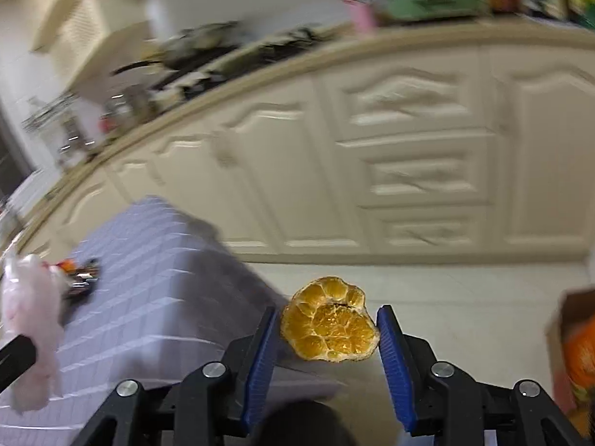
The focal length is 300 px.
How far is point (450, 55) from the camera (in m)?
0.52
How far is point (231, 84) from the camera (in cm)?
72.5
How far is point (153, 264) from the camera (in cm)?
29.4
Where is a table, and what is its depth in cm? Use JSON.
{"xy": [143, 289], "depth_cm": 26.5}
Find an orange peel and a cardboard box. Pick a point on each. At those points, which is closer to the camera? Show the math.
Orange peel: pixel (329, 328), depth ~ 11.3 cm
Cardboard box: pixel (579, 310), depth ~ 60.9 cm
Compare the depths: 11.3 < 60.9
Closer: orange peel
